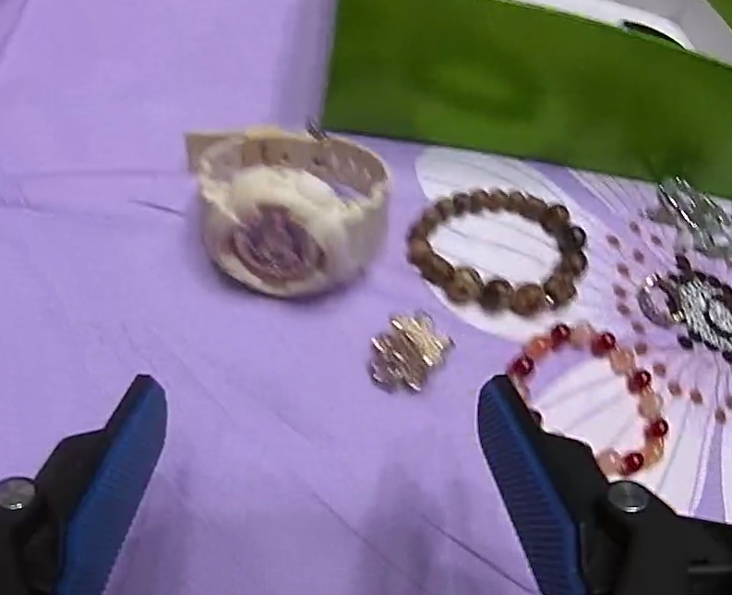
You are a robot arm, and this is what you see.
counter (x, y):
<25, 297>
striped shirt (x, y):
not found
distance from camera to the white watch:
155 mm
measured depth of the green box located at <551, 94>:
205 mm
